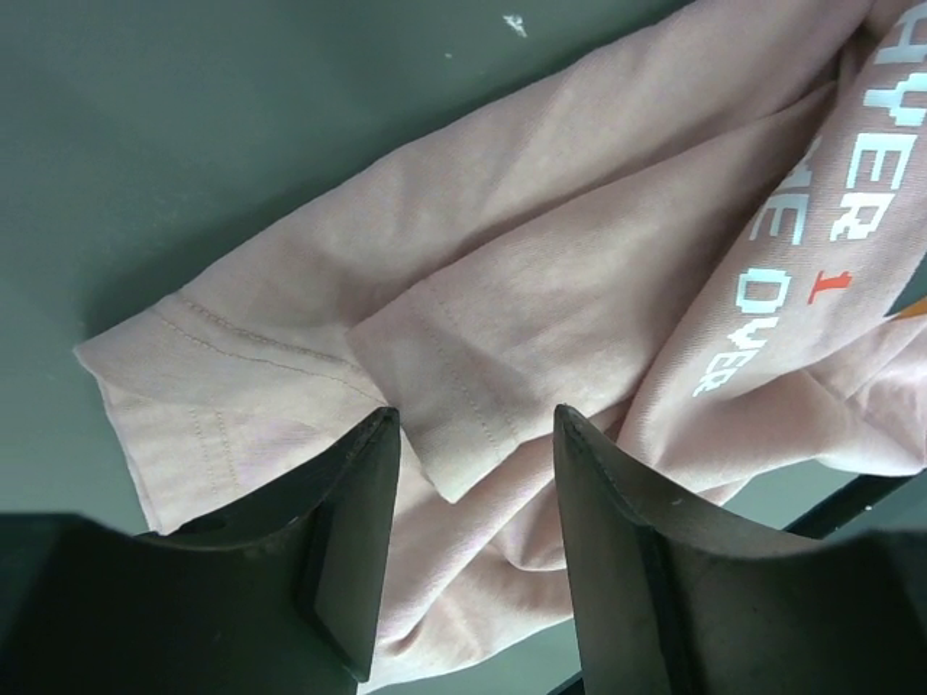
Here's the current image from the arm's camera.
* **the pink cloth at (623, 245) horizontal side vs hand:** Right
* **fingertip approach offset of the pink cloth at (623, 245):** 41 mm
